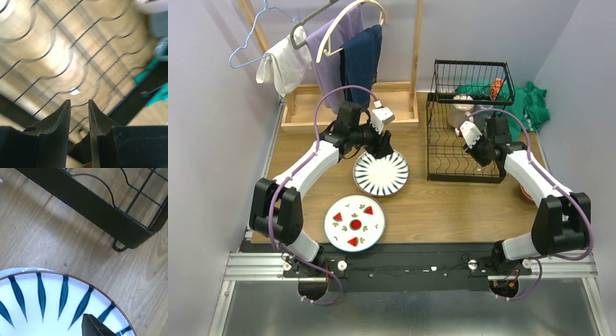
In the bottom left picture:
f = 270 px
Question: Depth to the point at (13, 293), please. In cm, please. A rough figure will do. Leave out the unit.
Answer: 26

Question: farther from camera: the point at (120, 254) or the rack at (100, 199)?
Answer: point at (120, 254)

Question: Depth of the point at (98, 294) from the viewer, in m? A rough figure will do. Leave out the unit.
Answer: 0.28

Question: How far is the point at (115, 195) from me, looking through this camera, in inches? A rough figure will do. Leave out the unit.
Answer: 15

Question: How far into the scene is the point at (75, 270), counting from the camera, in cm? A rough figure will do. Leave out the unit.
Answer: 33

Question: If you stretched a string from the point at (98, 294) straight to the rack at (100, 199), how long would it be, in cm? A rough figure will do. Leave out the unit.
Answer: 9

